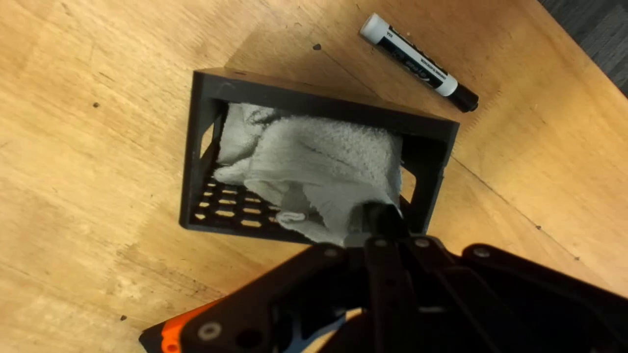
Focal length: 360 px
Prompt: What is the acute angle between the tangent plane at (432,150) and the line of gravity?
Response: approximately 6 degrees

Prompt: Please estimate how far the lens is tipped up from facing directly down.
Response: approximately 19 degrees

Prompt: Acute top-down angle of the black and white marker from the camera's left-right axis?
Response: approximately 34 degrees

